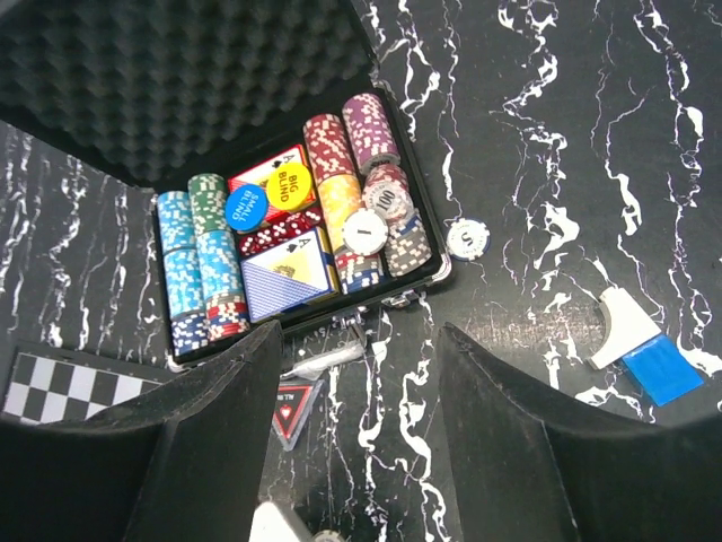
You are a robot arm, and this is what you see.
### How far back from the lens is point (375, 277) in cm? Digits only.
37.5

### I want to know how far point (375, 277) is from point (477, 333). In cm, please. Digits only.
9.9

### Which sits in front relative to the camera, point (589, 173) or point (62, 260)?
point (589, 173)

